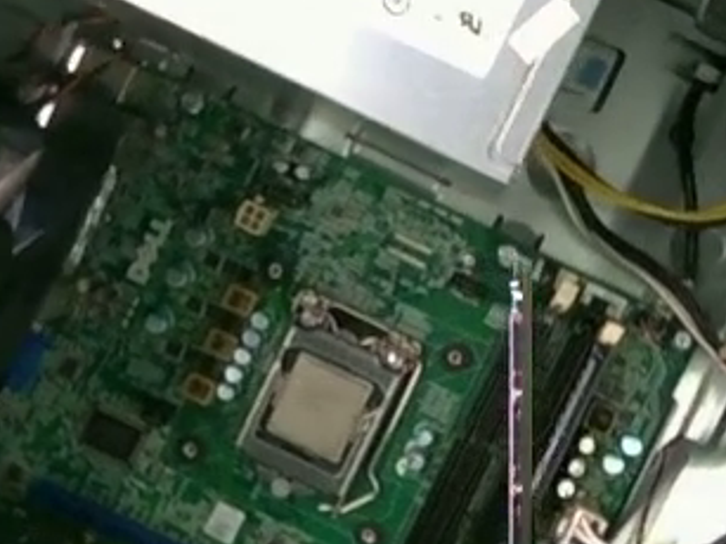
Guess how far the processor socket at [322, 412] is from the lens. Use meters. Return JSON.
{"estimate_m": 0.353}
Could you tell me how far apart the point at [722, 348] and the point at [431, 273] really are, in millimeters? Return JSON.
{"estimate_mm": 110}
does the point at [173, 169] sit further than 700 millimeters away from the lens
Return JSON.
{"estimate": false}
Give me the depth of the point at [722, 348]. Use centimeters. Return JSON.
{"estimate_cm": 32.7}
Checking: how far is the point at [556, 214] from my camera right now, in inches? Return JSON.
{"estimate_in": 14.0}
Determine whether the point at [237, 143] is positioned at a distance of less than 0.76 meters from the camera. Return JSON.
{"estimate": true}
